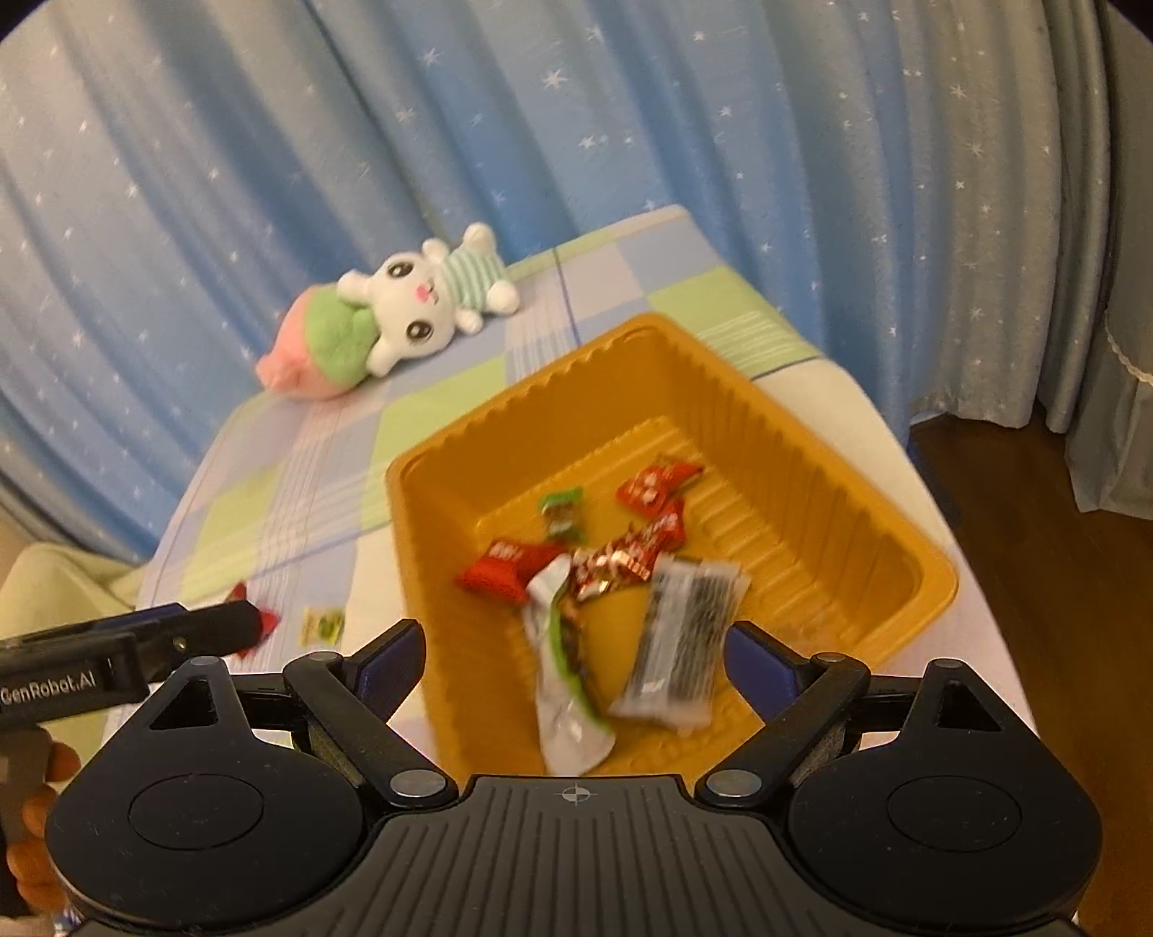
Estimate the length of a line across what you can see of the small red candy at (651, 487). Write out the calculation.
Actual size ≈ 4.0 cm
Endpoints: (631, 508), (678, 461)
Size in pixels = √((678 − 631)² + (508 − 461)²) = 66 px
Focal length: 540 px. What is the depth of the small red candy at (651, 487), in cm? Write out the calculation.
Distance from the camera = focal length × actual size ÷ size in pixels = 540 × 4.0 ÷ 66 = 32.7 cm
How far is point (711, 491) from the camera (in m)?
0.32
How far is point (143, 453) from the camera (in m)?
0.92
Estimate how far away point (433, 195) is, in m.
0.65
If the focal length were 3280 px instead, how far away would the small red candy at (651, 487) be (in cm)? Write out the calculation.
Distance from the camera = focal length × actual size ÷ size in pixels = 3280 × 4.0 ÷ 66 = 198.8 cm
